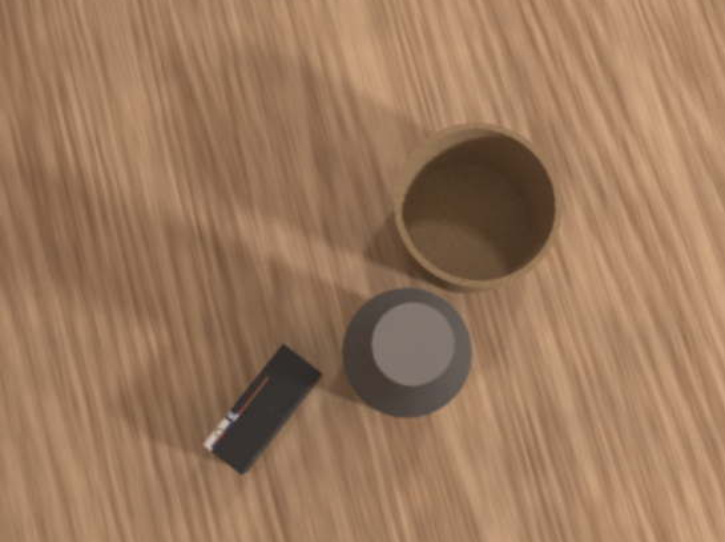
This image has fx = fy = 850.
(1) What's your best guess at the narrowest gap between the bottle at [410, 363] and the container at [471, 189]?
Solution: 1.7 cm.
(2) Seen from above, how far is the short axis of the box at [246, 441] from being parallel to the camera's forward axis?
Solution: 52°.
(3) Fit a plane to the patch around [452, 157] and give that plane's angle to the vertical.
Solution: 6°.
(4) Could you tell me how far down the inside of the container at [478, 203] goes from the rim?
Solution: 5.3 cm.
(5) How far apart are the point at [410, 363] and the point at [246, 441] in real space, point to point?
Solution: 16.3 cm.
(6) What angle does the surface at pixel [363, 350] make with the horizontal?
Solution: 66°.
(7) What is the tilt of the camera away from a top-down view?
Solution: 9°.
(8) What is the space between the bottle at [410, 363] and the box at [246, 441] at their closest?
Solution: 1.4 cm.
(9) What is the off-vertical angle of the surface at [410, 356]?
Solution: 90°.
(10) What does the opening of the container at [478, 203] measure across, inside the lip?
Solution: 7.9 cm.
